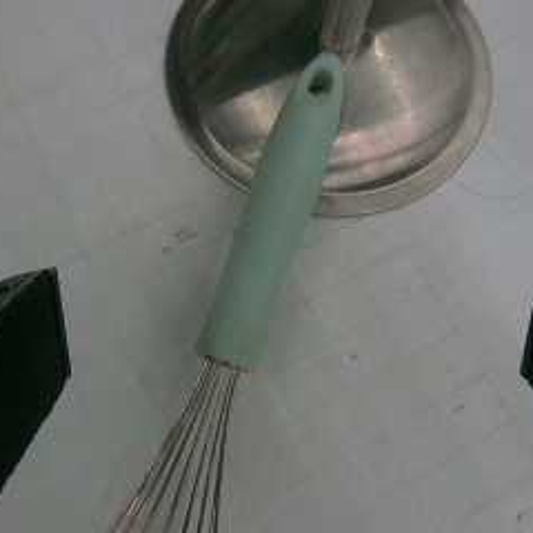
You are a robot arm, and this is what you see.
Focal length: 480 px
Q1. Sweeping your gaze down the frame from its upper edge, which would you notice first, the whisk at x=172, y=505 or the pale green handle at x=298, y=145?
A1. the pale green handle

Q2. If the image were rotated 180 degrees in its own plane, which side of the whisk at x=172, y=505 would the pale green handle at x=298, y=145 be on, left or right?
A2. left

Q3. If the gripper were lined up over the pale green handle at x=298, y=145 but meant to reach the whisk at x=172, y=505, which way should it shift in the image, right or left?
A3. left

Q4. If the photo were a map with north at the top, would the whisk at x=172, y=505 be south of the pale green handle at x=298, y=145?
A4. yes

